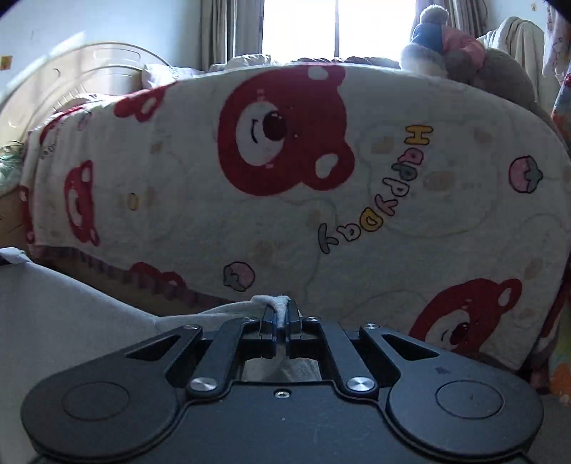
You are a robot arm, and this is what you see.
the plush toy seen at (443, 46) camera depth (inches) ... 16
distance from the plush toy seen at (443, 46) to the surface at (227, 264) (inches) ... 28
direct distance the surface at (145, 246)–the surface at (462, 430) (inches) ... 24
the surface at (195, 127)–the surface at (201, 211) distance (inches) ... 6
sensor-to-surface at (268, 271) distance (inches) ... 18
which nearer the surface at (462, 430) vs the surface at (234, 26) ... surface at (462, 430)
